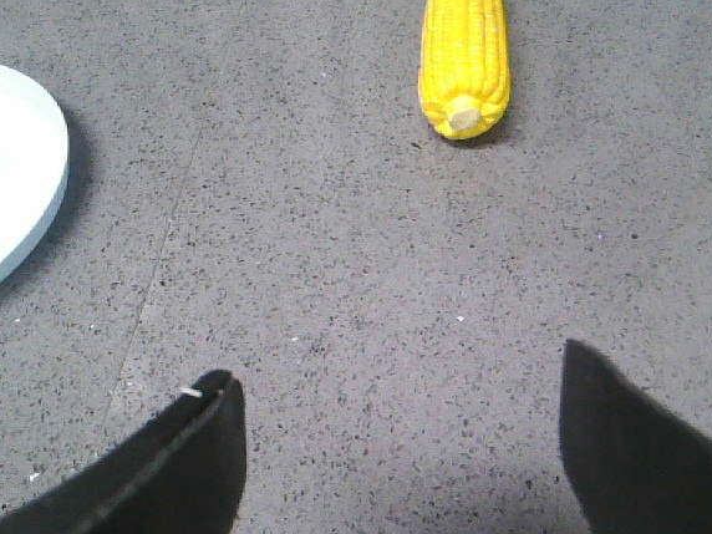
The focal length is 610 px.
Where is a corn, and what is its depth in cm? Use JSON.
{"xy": [463, 79], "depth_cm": 31.5}
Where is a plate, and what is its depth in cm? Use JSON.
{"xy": [34, 138], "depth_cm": 33.7}
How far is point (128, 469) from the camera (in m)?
0.080
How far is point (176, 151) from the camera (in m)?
0.343
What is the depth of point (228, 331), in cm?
28.1
